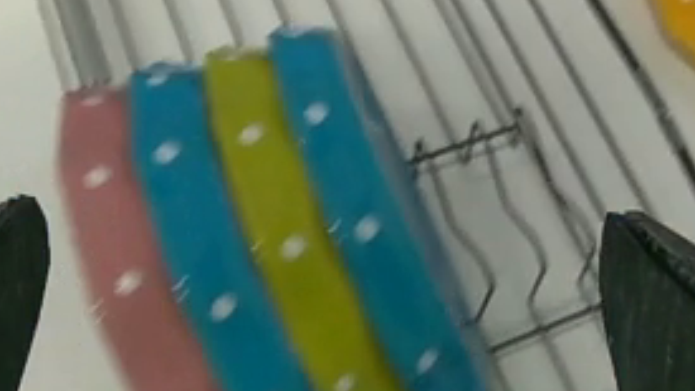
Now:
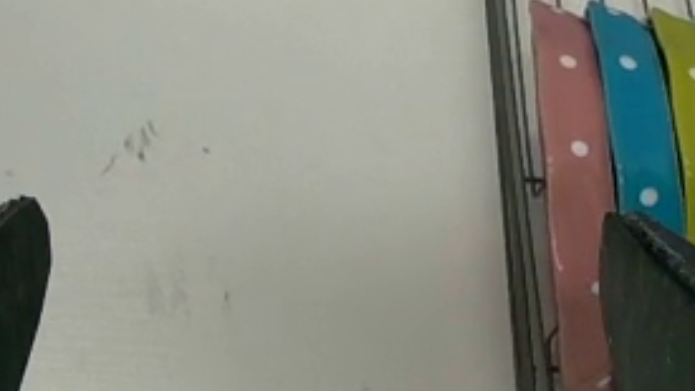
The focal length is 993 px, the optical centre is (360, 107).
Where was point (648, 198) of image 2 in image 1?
[221, 308]
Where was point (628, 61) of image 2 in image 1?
[167, 150]
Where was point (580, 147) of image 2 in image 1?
[129, 280]
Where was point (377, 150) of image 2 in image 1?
hidden
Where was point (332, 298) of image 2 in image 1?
out of view
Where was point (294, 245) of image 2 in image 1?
out of view
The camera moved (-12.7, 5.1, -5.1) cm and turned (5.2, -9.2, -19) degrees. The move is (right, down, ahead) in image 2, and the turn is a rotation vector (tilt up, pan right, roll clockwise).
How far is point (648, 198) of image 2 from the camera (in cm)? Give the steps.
Same point in image 1: (221, 308)
Lens distortion: small
Without the rotation = (221, 308) rotated by (-5.2, 9.2, 19) degrees = (304, 368)
Disparity in x = 304 - 648 = -344 px
Pixels from centre = 304 - 360 = -56 px
Depth = (focal length * move right - pixels from centre * move ahead) / disparity = (993 * (-12.7) - (-56) * (-5.1)) / (-344) = (-12611.1 - 285.6) / (-344) = -12896.7 / (-344) = 37.5 cm
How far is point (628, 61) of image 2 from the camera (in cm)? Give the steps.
Same point in image 1: (167, 150)
Lens distortion: small
Without the rotation = (167, 150) rotated by (-5.2, 9.2, 19) degrees = (307, 199)
Disparity in x = 307 - 628 = -321 px
Pixels from centre = 307 - 360 = -53 px
Depth = (focal length * move right - pixels from centre * move ahead) / disparity = (993 * (-12.7) - (-53) * (-5.1)) / (-321) = (-12611.1 - 270.3) / (-321) = -12881.4 / (-321) = 40.1 cm
